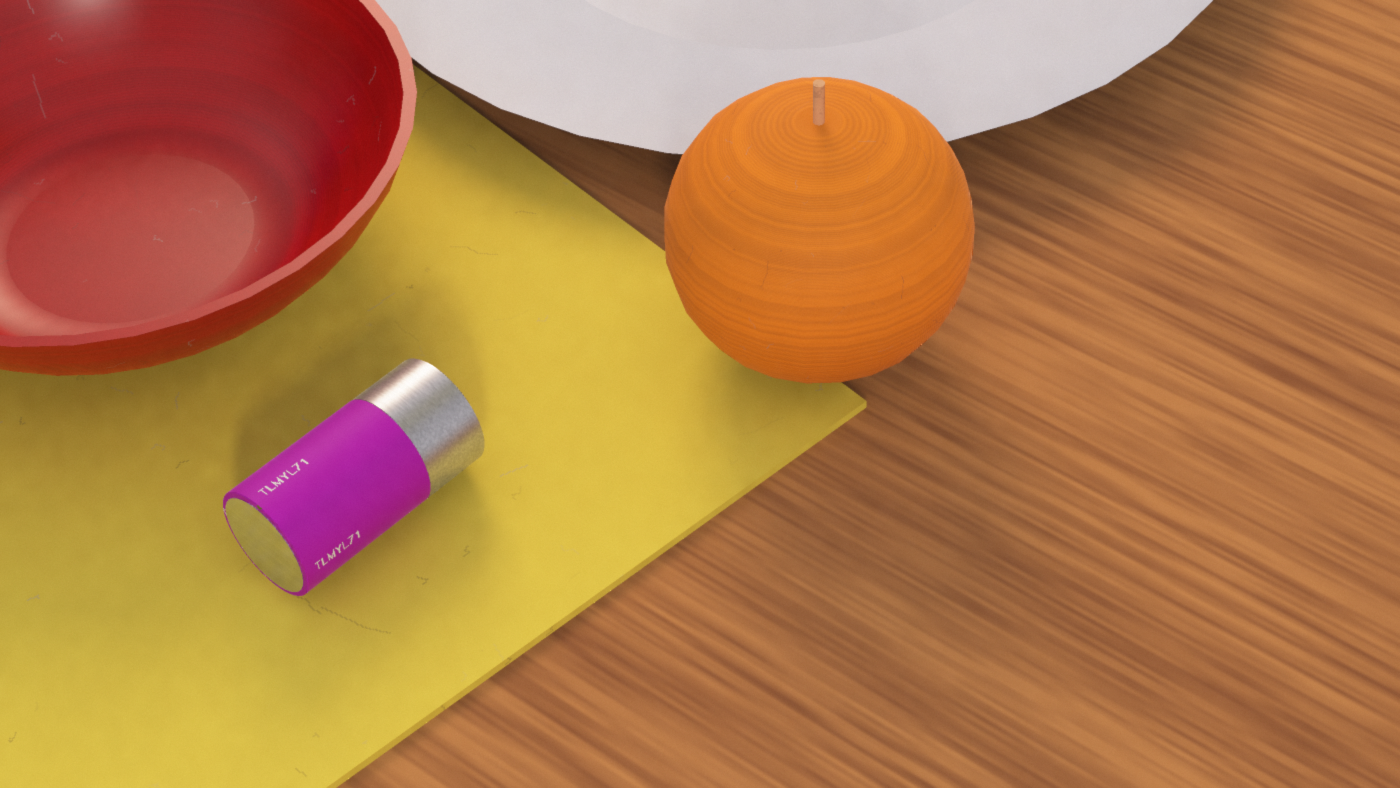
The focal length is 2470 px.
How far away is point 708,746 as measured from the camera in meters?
0.482

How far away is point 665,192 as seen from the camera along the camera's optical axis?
0.592 metres

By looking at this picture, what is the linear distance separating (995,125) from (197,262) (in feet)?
0.619

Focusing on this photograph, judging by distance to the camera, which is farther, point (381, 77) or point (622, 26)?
point (622, 26)

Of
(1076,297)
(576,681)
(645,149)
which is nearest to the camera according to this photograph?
(576,681)

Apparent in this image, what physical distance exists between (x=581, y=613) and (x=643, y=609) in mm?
13

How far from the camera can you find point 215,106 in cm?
60.4

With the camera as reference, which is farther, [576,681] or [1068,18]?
[1068,18]

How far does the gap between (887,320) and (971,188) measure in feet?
0.297

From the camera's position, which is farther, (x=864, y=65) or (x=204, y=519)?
(x=864, y=65)

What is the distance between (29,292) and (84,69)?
0.068 m

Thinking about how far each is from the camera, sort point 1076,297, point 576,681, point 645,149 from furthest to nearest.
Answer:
point 645,149 → point 1076,297 → point 576,681

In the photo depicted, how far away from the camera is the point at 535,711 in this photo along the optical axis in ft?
1.604

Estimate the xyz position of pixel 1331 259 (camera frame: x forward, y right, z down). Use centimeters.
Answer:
(56.9, 14.6, -3.1)

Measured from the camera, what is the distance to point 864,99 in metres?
0.518

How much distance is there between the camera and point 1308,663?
49.1cm

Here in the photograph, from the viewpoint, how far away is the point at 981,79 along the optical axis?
23.43 inches

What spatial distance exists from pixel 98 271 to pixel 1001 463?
0.697ft

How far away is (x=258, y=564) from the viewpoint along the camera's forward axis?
1.672 feet

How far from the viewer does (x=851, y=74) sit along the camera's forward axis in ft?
1.973

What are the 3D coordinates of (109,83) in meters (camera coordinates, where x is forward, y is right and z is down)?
(0.606, -0.145, -0.076)

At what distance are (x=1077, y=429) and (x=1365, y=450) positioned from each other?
0.061m

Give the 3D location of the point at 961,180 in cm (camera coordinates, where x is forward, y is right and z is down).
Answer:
(52.2, 5.5, -4.5)
